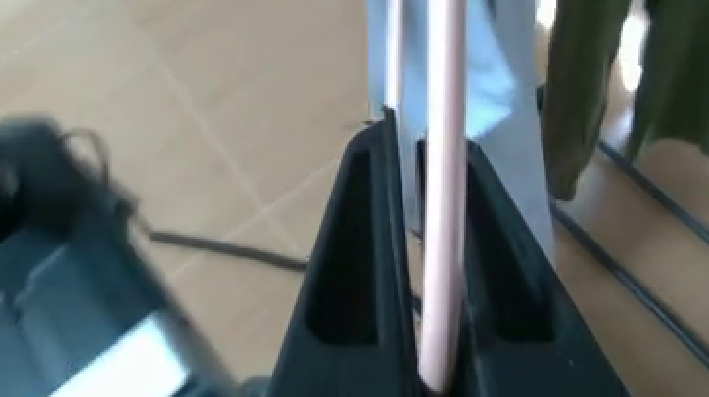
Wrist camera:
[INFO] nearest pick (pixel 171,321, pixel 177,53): pixel 171,321
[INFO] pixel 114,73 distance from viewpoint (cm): 148
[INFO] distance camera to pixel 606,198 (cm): 109
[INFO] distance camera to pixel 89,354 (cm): 38
